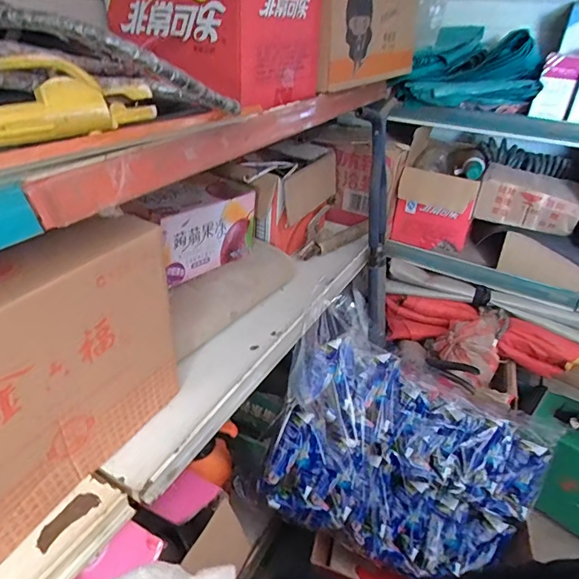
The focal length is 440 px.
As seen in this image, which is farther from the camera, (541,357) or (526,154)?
(526,154)

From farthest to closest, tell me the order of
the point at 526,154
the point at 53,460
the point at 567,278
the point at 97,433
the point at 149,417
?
1. the point at 526,154
2. the point at 567,278
3. the point at 149,417
4. the point at 97,433
5. the point at 53,460

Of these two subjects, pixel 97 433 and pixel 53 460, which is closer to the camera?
pixel 53 460

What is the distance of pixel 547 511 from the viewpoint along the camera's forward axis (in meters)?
1.089

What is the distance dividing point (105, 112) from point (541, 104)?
110.1 cm

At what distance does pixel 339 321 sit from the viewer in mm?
856

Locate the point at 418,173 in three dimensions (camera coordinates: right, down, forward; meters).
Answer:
(0.356, -0.319, 1.202)

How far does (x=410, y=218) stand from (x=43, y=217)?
1.079 meters

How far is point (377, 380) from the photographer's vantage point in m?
0.844

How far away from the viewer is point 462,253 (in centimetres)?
127.6

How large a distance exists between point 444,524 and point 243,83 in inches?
33.94

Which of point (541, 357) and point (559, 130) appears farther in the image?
point (541, 357)

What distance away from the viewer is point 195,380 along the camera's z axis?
2.362 ft

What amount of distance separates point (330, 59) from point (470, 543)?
3.072ft

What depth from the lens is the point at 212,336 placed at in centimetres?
79.1

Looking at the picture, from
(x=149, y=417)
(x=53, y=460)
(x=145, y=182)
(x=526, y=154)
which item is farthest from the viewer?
(x=526, y=154)

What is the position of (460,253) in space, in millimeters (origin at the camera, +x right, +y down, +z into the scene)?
(501, -106, 1279)

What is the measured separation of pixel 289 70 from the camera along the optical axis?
2.267 ft

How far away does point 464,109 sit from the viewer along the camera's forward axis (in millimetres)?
1099

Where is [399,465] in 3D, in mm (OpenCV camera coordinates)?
(213, 341, 847)

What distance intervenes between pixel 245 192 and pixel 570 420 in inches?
35.51

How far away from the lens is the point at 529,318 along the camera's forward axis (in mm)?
1148

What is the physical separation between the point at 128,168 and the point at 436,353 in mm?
891
